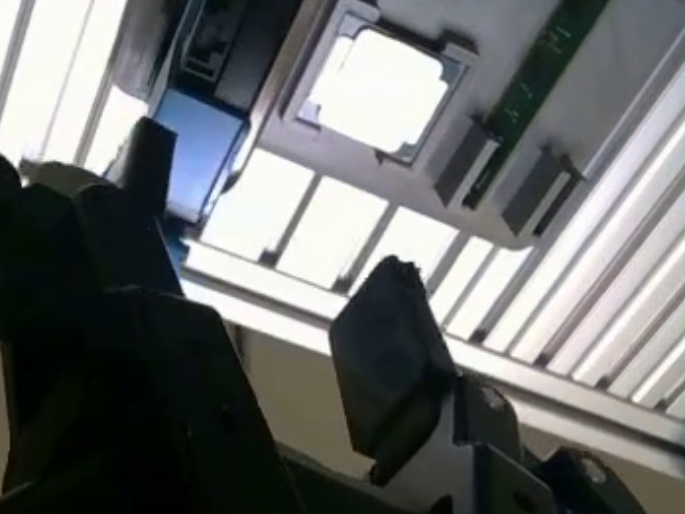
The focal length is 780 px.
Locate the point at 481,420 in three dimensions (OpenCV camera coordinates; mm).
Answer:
(19, 23, 112)

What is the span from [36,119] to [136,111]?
0.145 ft

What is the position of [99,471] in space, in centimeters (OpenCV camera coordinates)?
(-2.4, 2.1, 7.2)

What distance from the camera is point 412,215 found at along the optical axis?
1.215 ft

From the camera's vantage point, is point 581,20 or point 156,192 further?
point 581,20

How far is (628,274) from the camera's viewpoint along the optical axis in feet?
1.318

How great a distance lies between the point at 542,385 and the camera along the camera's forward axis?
1.415 feet

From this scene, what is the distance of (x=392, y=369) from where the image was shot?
130 mm

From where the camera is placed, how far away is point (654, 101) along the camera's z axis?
0.356m

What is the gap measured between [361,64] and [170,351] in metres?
0.245

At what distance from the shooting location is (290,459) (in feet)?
0.284

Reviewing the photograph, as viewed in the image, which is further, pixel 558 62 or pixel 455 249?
pixel 455 249

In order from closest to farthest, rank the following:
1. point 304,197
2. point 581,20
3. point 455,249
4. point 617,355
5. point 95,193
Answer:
point 95,193, point 581,20, point 304,197, point 455,249, point 617,355

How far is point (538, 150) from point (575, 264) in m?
0.073

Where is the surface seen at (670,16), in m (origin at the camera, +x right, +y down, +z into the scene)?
(0.131, -0.097, 0.332)

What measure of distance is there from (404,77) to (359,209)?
0.238 ft

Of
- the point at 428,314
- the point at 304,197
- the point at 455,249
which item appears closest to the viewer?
the point at 428,314

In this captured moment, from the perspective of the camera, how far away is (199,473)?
0.069 meters

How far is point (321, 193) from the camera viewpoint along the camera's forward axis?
14.14 inches

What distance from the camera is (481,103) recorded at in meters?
0.337

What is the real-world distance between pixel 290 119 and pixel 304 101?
10 mm

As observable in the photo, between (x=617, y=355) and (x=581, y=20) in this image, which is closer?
(x=581, y=20)

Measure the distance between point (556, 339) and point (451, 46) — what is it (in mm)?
176
